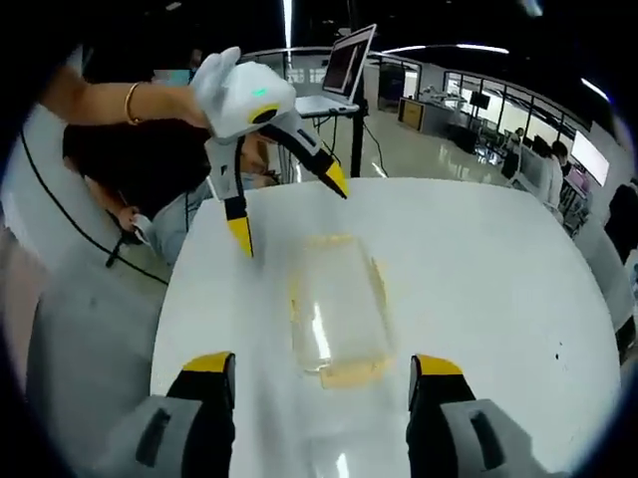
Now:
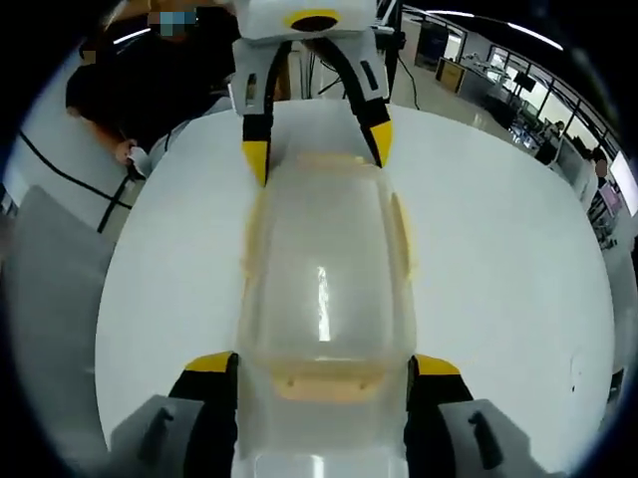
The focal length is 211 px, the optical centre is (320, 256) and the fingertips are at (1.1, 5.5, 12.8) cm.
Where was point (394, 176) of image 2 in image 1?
[370, 243]
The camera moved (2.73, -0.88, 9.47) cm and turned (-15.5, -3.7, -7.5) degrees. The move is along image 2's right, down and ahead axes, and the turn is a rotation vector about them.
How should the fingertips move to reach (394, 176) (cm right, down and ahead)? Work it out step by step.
Same point in image 1: (370, 243)
Lens distortion: too large to triangulate
Estimated depth ~ 19.1 cm
Right of the camera ~ 7.4 cm
Down from the camera ~ -8.0 cm
From the fingertips = (right, down, depth) - fingertips = (7.4, -8.0, 19.1) - (1.1, 5.5, 12.8) = (6.3, -13.5, 6.3) cm
Between the fingers? no
